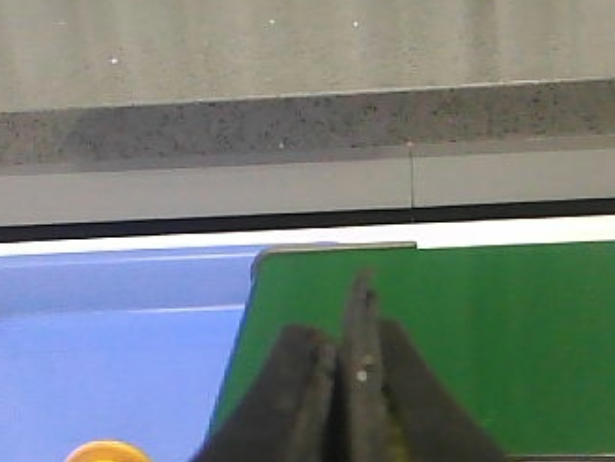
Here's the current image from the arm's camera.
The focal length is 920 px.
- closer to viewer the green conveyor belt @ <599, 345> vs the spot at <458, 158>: The green conveyor belt @ <599, 345>.
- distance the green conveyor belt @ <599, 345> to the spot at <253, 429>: 292 millimetres.
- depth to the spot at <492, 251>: 426 millimetres.
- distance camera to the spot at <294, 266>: 428 millimetres.
